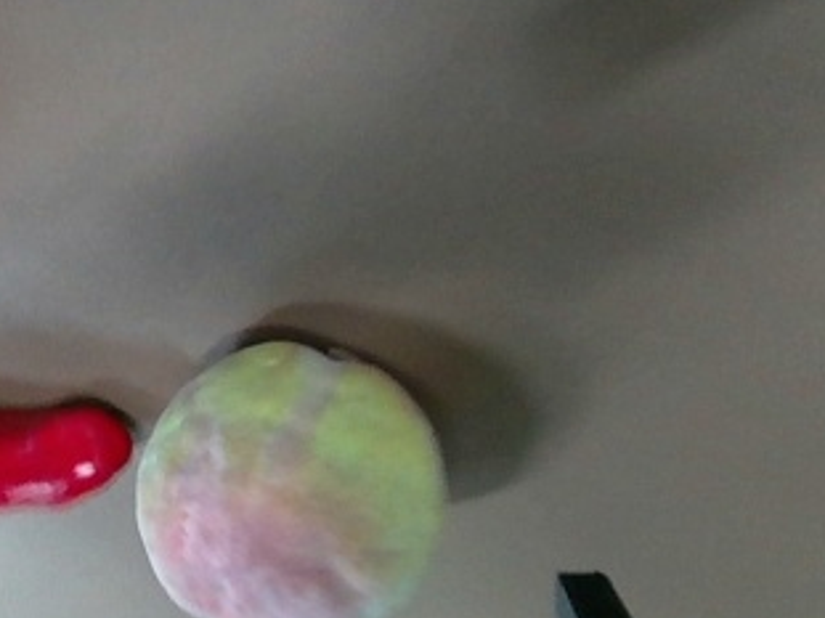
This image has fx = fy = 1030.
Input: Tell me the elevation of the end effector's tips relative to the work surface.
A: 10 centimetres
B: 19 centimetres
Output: A: 10 centimetres
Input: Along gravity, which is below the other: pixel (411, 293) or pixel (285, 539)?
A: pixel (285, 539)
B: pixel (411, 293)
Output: B: pixel (411, 293)
